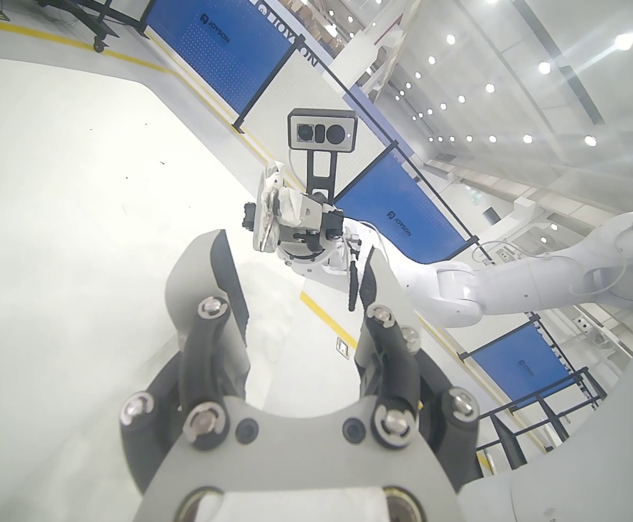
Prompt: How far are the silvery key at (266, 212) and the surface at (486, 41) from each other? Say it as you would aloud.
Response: six hundred thirty-three centimetres

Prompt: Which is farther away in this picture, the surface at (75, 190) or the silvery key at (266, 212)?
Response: the surface at (75, 190)

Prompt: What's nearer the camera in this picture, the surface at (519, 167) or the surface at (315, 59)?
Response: the surface at (315, 59)

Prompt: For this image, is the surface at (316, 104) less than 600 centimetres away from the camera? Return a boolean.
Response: true

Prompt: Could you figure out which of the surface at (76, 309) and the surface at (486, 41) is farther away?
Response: the surface at (486, 41)

